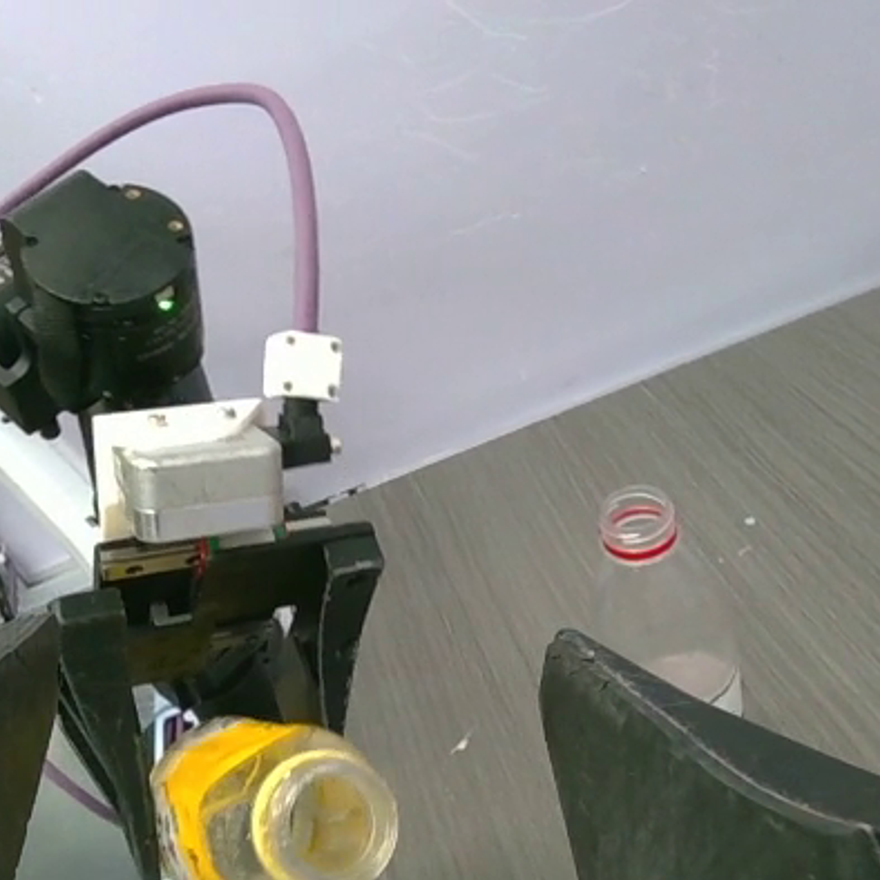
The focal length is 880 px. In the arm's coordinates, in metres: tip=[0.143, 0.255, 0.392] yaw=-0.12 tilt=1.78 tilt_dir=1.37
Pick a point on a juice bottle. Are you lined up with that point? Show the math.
Juice bottle: pixel (275, 814)
Where the gripper would land if lowered straight down: (399, 845)
Offset right in the picture ≈ -0.023 m
Offset up in the picture ≈ 0.004 m
Picture right, in the arm's axes = (cos(yaw), sin(yaw)) = (cos(-0.12), sin(-0.12)) = (0.993, -0.120)
Picture up, in the arm's axes = (-sin(yaw), cos(yaw)) = (0.120, 0.993)
Move = offset right × picture right + offset up × picture up = -0.023 × (0.993, -0.120) + 0.004 × (0.120, 0.993) = (-0.022, 0.007) m
Goal = tip + move = (0.143, 0.255) + (-0.022, 0.007) = (0.121, 0.262) m
Distance to move = √((-0.022)² + 0.007²) = 0.023 m
Lined up (within 0.02 m)? 0.023 ≥ 0.02, so no
